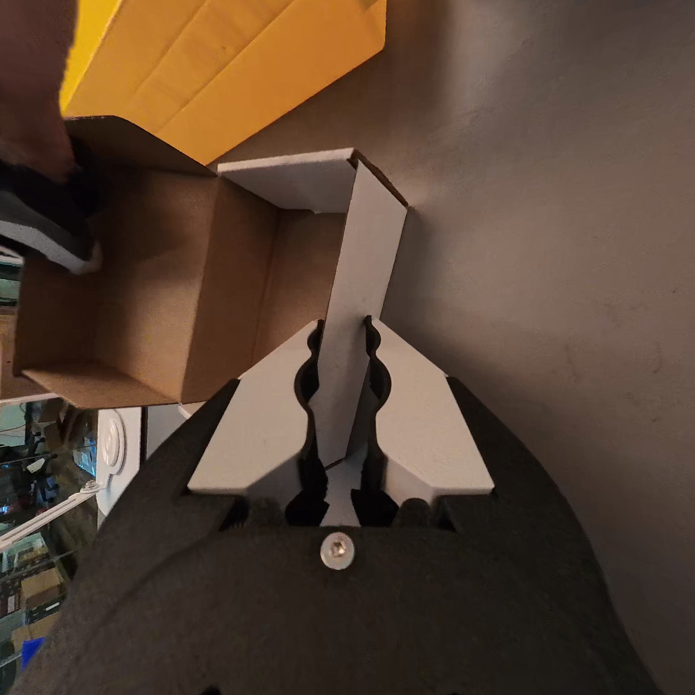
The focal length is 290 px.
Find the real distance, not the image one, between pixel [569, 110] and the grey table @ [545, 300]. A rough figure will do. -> 3 in
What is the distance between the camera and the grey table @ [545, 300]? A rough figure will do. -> Approximately 5 in.
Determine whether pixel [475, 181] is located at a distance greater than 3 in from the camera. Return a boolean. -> True
